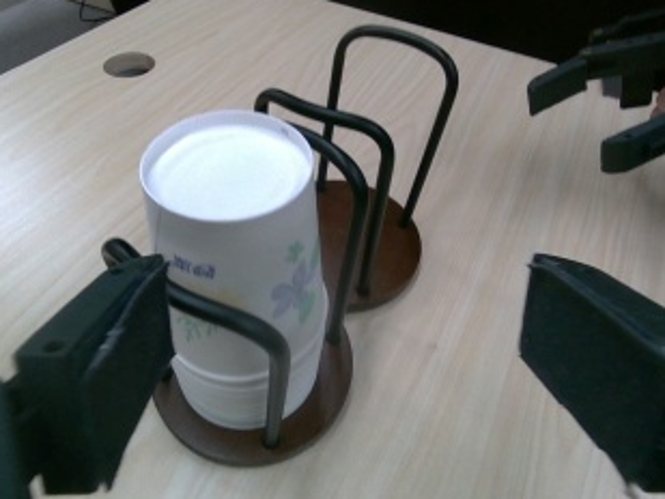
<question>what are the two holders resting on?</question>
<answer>a light wood-grain table</answer>
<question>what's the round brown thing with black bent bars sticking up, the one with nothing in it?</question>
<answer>It's an empty cup holder with a round brown base and black metal bars.</answer>
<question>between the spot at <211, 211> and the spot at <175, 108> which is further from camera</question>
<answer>the spot at <175, 108></answer>
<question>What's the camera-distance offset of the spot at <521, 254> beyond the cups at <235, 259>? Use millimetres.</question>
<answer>about 192 millimetres</answer>
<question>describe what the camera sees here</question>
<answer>A gripper is over a light wood-grain table with two black-barred holders on round brown bases, one of them holding a stack of upside-down white paper cups with a printed floral design.</answer>
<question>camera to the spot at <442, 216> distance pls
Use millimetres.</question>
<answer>about 345 millimetres</answer>
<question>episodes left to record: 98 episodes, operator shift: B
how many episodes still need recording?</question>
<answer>There are 98 episodes left to record.</answer>
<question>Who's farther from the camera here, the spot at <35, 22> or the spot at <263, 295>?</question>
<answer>the spot at <35, 22></answer>
